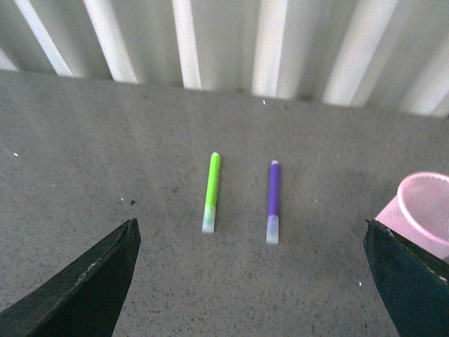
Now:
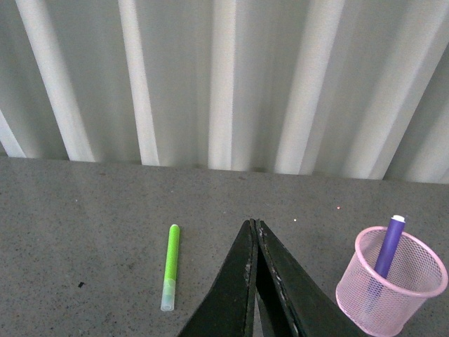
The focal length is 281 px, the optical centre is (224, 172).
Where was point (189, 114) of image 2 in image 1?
[235, 33]
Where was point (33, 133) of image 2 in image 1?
[77, 51]
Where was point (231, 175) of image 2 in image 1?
[276, 104]
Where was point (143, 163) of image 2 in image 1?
[185, 87]
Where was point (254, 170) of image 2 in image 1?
[300, 100]
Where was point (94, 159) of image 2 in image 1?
[137, 80]
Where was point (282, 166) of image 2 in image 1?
[332, 95]
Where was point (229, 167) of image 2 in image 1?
[273, 94]
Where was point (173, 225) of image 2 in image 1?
[214, 154]
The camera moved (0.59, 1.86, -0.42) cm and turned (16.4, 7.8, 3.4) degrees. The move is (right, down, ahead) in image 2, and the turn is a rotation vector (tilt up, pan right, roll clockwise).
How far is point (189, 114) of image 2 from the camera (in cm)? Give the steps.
Match in image 1: (235, 33)
Lens distortion: small
Without the rotation = (235, 33) rotated by (-16.4, -7.8, -3.4) degrees = (192, 123)
Parallax in y = 123 - 114 = 9 px, too small to triangulate
Depth: about 56.7 cm
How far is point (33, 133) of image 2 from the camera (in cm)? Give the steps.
Match in image 1: (77, 51)
Lens distortion: small
Without the rotation = (77, 51) rotated by (-16.4, -7.8, -3.4) degrees = (33, 142)
Parallax in y = 142 - 133 = 9 px, too small to triangulate
Depth: about 58.4 cm
